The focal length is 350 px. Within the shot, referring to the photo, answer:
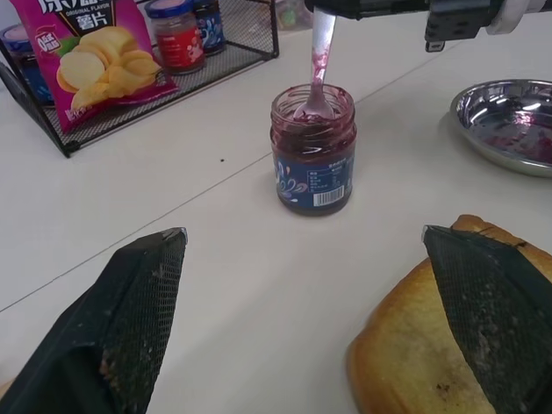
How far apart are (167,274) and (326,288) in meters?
0.15

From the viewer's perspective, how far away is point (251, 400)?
0.17m

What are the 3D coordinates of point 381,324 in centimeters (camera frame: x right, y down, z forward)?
(5.3, 5.9, 17.4)

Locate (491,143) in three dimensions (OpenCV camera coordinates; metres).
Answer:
(0.183, -0.054, 0.294)

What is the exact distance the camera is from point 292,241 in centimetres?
24.5

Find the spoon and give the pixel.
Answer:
(314, 74)

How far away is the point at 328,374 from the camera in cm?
17.9

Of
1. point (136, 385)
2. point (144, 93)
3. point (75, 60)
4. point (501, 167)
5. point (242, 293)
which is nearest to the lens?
point (136, 385)

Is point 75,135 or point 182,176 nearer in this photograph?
point 182,176

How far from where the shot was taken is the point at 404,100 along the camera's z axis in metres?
0.37

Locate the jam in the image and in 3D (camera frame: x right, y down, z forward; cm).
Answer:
(312, 145), at (2.2, -3.8, 21.5)

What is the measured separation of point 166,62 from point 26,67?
0.15m

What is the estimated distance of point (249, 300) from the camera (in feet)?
0.70

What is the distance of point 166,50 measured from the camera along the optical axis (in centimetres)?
44.3

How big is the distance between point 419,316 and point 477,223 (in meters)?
0.08

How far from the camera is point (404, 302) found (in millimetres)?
181

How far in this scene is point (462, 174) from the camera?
0.913 ft

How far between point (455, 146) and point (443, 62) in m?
0.18
